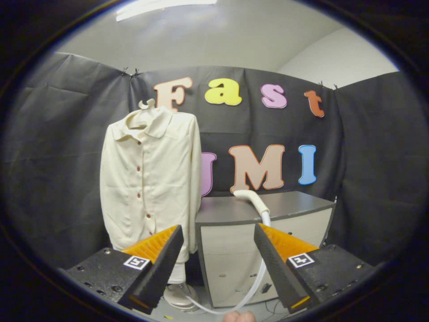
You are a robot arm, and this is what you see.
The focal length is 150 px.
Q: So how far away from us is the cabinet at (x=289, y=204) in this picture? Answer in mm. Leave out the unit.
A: 518
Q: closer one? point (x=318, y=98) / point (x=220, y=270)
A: point (x=220, y=270)
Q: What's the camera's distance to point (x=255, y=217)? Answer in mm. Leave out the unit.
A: 424
